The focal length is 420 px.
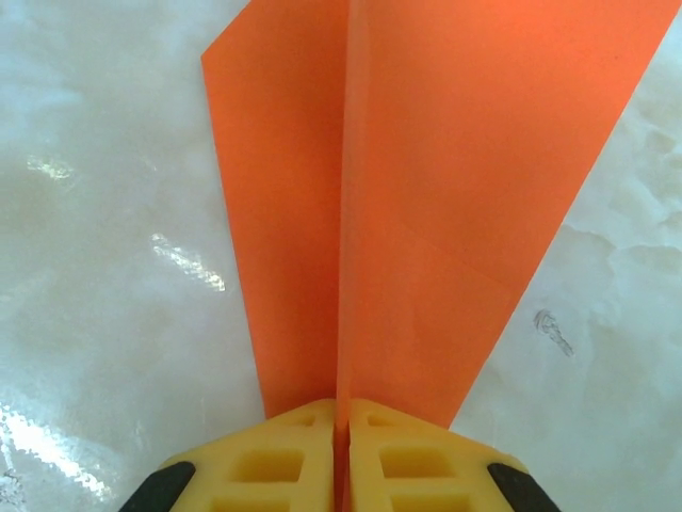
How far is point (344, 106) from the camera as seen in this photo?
3.98 inches

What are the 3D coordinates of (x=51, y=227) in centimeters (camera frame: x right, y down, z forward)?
(-6.0, -0.7, 8.6)

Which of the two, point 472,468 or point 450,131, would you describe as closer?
point 472,468

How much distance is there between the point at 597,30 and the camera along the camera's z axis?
11.8 cm

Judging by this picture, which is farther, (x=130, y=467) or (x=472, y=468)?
(x=130, y=467)

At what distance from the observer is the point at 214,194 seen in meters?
0.093

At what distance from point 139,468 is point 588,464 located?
0.107 meters

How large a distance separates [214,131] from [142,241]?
0.096 ft

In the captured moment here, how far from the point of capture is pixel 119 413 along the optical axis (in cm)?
8.5

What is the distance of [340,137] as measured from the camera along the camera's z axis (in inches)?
3.94

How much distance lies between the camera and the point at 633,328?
4.44 inches

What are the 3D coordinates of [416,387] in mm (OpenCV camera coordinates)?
(17, 30, 98)

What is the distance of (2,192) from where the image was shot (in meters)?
0.084

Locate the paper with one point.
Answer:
(448, 161)

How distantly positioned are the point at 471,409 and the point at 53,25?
0.128m

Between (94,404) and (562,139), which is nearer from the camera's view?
(94,404)

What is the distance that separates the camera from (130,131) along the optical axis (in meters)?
0.091

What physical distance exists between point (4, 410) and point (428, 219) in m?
0.097
